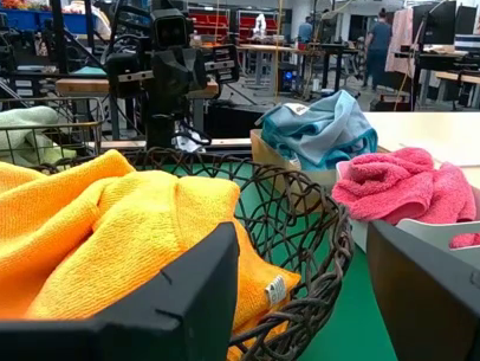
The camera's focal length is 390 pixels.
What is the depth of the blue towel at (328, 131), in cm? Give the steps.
Real size ~ 17.3 cm
Opposite edges: (269, 145), (368, 122)
Apparent size = sqrt((368 - 269)**2 + (145 - 122)**2) = 102 px
Depth = focal length * real size / apparent size = 390 * 17.3 / 102 = 66.1 cm
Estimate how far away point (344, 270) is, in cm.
23.5
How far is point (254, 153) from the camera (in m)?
0.715
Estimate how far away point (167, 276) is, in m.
0.073
